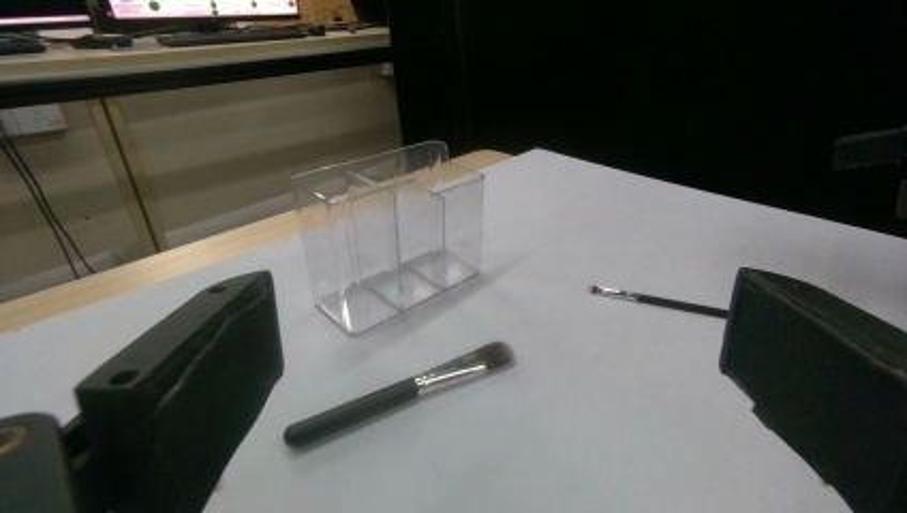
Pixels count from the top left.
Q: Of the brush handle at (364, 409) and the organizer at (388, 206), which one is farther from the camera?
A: The organizer.
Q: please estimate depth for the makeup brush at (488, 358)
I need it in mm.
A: 289 mm.
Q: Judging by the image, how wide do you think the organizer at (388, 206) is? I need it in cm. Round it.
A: 13 cm.
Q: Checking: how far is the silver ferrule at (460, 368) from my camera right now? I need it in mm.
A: 281 mm.
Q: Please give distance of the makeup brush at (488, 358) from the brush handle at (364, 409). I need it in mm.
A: 83 mm.
